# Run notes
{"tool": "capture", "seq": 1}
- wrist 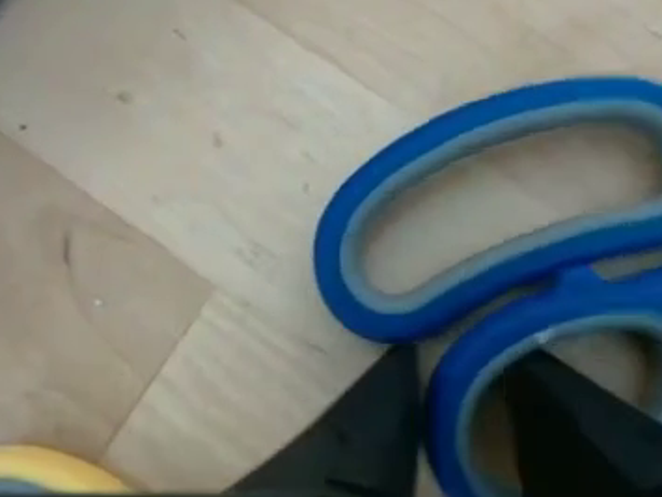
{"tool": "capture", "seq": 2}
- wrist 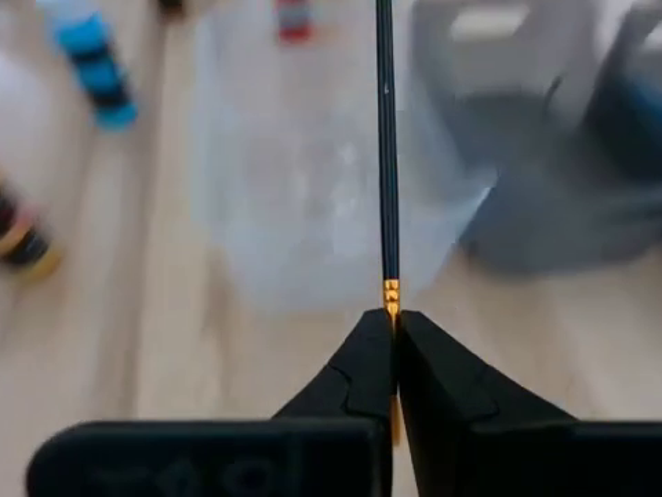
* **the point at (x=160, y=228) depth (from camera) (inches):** 12.4
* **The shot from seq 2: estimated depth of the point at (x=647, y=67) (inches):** 13.4
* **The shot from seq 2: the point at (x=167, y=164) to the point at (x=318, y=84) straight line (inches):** 5.9
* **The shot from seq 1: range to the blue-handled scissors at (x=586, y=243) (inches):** 3.7
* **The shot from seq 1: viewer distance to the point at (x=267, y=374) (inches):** 4.7
